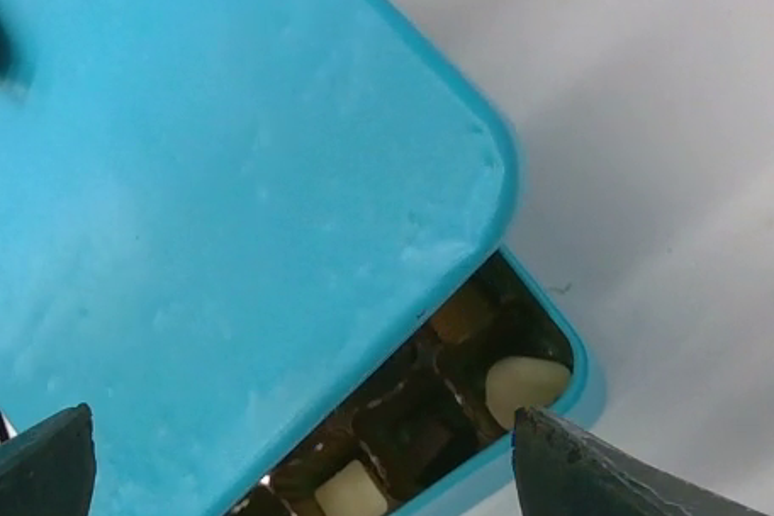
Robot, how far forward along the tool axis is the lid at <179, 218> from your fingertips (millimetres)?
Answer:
Along where the gripper points, the separation between its tips and the lid at <179, 218> is 69mm.
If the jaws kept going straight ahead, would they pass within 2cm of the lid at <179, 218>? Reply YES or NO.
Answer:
NO
